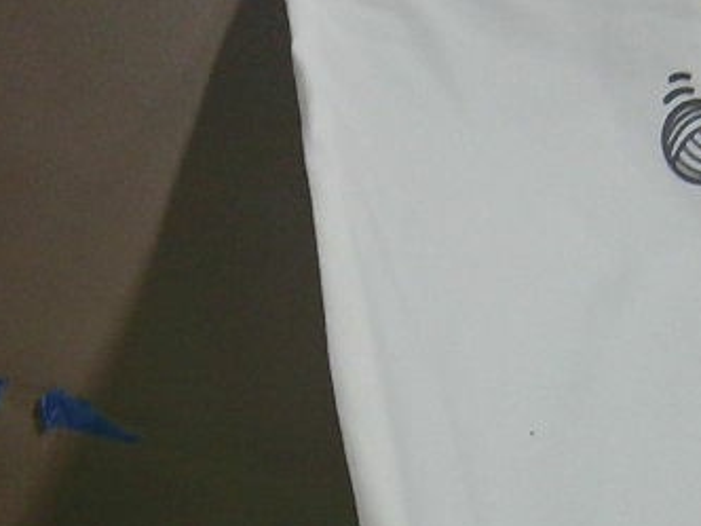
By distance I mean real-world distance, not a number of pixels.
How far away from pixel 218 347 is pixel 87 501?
0.07m

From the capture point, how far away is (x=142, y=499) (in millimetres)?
316

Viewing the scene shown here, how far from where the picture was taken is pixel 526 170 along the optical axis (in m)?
0.32

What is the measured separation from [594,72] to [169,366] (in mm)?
172

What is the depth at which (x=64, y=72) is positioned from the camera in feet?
1.06

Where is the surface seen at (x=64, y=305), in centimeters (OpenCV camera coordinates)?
(-9.2, 1.4, 31.8)

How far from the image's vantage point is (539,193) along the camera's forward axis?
32.0 centimetres

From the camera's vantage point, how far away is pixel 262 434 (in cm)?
32.4

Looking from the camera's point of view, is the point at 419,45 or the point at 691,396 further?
the point at 419,45

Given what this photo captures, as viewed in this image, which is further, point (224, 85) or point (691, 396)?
point (224, 85)

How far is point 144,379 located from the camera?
320mm

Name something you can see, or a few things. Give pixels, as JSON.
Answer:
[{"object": "shirt", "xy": [634, 482]}]

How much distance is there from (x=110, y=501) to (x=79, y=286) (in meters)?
0.07

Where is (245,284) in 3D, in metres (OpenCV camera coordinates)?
(-0.035, 0.007, 0.327)

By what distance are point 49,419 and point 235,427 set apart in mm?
59

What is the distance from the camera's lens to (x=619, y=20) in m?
0.34

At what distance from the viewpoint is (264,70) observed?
332mm
